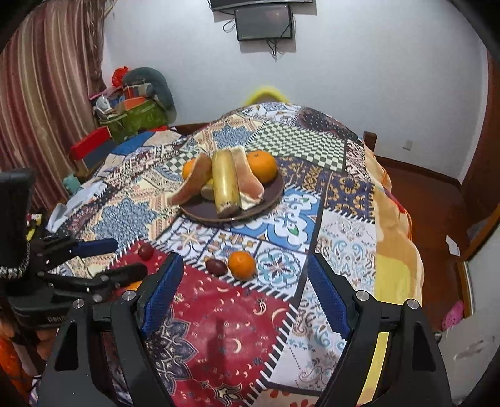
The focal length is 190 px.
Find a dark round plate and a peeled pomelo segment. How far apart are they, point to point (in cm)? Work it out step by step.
Dark round plate: pixel (200, 209), depth ≈ 31.2 cm
Peeled pomelo segment: pixel (200, 174), depth ≈ 30.9 cm
Offset in the image plane ≈ 5.8 cm
Depth offset = 31.2 − 30.9 = 0.3 cm
Straight-line distance = √(offset in the image plane² + depth offset²) = √(5.8² + 0.3²) = 5.8 cm
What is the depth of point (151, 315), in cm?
6.3
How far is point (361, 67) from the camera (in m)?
0.906
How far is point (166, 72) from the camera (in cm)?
133.2
